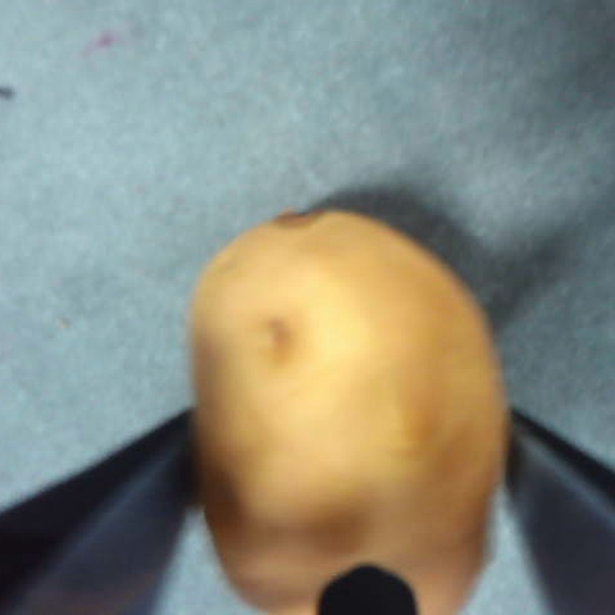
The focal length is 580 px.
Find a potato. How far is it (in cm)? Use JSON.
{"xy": [351, 415], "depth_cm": 9.3}
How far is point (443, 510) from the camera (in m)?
0.099
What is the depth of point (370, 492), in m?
0.094
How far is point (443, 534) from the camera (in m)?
0.100
